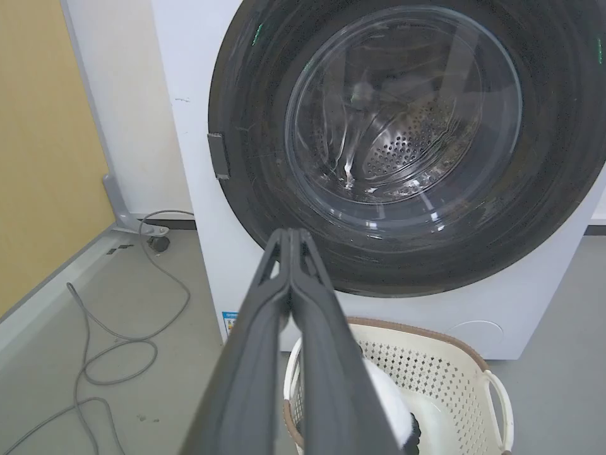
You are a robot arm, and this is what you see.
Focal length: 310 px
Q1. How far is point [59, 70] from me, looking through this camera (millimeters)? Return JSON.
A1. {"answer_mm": 786}

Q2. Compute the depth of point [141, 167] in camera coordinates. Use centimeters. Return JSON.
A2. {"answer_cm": 103.6}

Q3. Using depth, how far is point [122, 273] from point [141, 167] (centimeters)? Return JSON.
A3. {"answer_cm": 36.3}

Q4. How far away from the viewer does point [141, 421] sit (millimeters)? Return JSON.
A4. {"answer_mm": 574}

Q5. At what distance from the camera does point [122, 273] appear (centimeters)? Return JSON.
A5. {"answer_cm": 96.0}

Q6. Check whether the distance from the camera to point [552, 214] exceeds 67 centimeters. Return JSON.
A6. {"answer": false}

